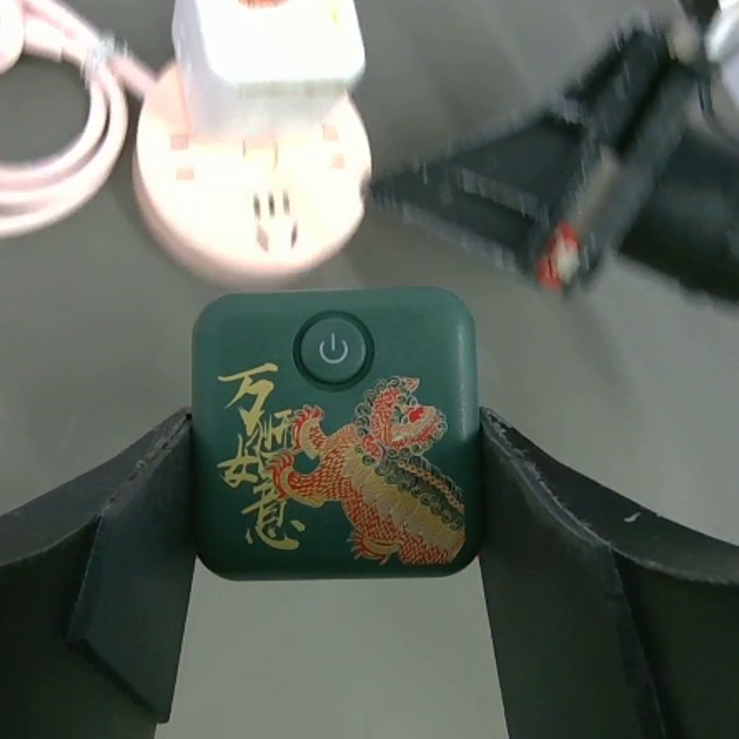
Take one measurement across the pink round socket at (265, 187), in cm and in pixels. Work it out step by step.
True size ≈ 9.6 cm
Opposite edges: (134, 163), (362, 205)
Size in the image = √((362 - 134)² + (205 - 163)²) = 232 px
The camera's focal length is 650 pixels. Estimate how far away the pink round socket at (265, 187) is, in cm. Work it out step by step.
Depth = focal length × true size / size in the image = 650 × 9.6 / 232 = 26.9 cm
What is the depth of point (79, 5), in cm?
28.4
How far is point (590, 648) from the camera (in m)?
0.076
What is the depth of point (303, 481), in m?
0.122
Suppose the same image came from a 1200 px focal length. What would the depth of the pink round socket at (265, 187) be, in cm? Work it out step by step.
Depth = focal length × true size / size in the image = 1200 × 9.6 / 232 = 49.7 cm
